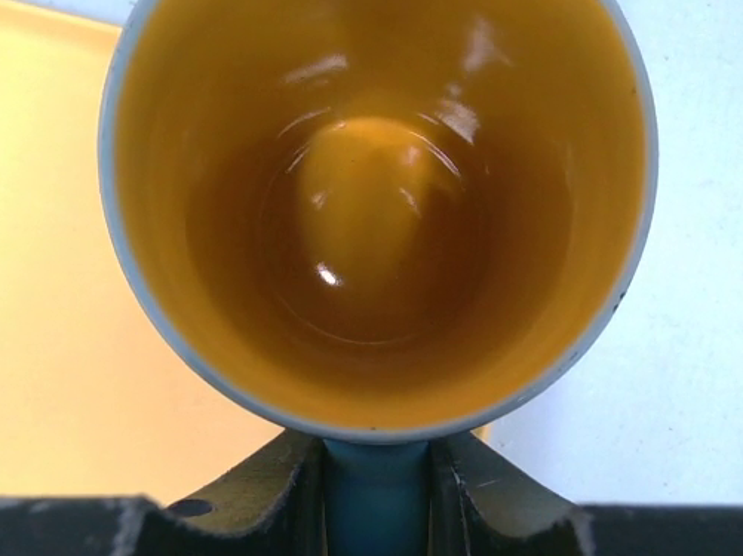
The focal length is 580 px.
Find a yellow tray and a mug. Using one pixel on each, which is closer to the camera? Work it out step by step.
Yellow tray: pixel (43, 390), depth ≈ 21.0 cm
Mug: pixel (380, 183), depth ≈ 14.5 cm
Depths: 14.5 < 21.0
Answer: mug
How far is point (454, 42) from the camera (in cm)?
11.3
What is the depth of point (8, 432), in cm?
21.1
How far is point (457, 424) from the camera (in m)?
0.091
